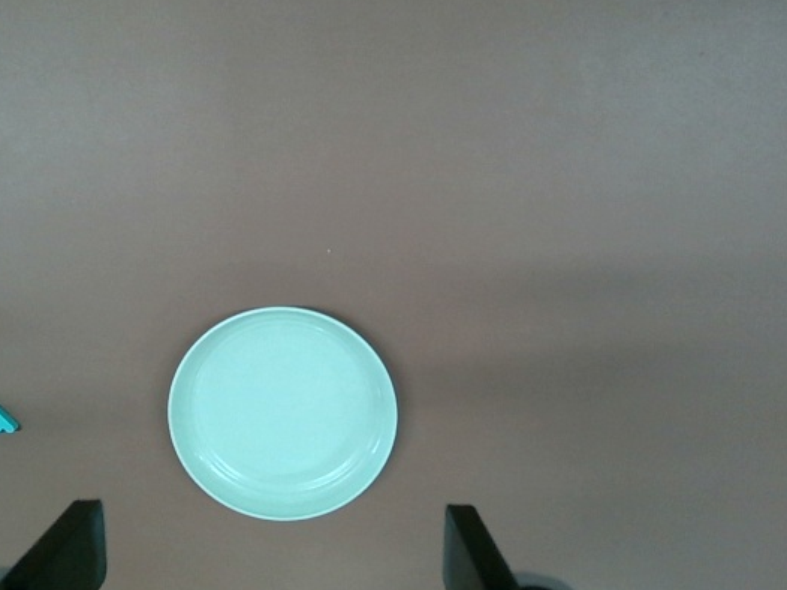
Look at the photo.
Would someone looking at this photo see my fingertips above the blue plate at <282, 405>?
no
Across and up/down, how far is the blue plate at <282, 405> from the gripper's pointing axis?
left by 18mm, down by 70mm
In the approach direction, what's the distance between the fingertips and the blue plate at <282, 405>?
351mm
